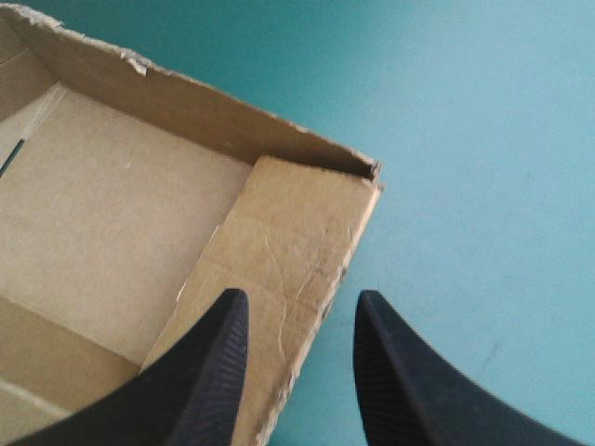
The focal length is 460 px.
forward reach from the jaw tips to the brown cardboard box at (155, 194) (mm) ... 233
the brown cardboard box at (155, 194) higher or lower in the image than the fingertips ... higher
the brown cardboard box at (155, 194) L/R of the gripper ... left
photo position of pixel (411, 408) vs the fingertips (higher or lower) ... lower
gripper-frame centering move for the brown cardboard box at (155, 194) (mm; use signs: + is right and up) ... (-111, -48)
